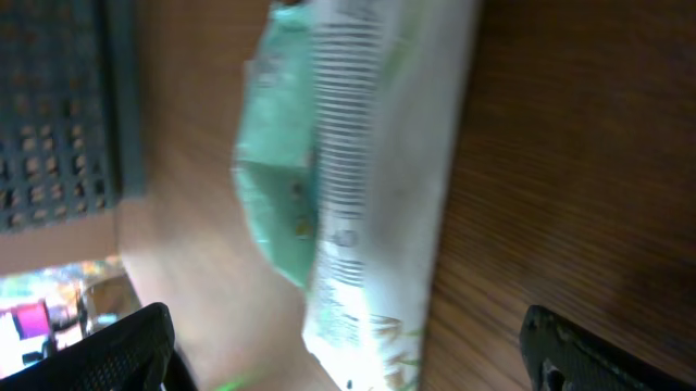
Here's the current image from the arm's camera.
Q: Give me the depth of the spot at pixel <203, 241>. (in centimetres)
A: 34.1
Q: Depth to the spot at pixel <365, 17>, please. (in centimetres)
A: 8.5
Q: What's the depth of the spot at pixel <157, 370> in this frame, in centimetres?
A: 8.8
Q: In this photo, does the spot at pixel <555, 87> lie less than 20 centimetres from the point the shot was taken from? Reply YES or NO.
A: YES
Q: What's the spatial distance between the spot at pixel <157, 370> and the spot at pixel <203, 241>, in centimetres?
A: 26.9
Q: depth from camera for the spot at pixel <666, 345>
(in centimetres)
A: 8.7
